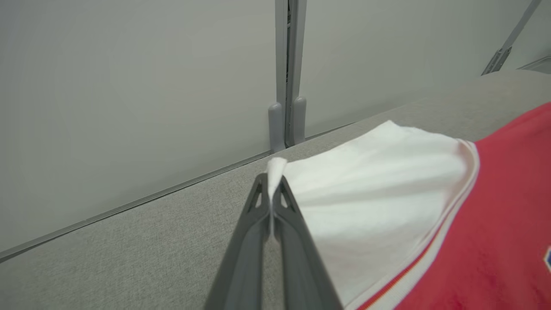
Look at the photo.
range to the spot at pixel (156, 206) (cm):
21.9
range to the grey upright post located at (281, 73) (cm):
49.1
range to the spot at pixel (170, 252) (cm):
17.9
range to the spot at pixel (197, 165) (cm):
55.6
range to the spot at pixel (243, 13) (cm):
37.4
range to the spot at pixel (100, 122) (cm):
37.9
